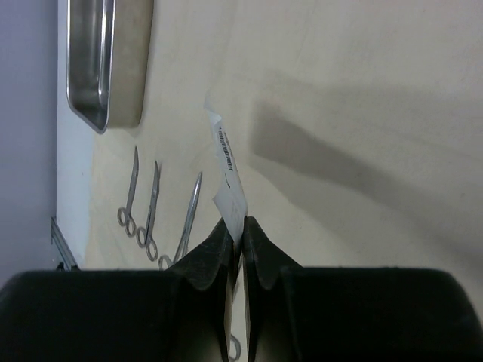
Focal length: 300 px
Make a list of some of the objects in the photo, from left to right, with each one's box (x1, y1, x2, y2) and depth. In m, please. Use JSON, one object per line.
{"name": "stainless steel tray", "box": [67, 0, 154, 133], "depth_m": 0.417}
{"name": "metal surgical scissors", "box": [117, 146, 139, 238], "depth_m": 0.427}
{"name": "metal surgical scissors", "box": [136, 161, 161, 261], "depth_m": 0.387}
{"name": "metal surgical scissors", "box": [158, 172, 202, 270], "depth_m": 0.330}

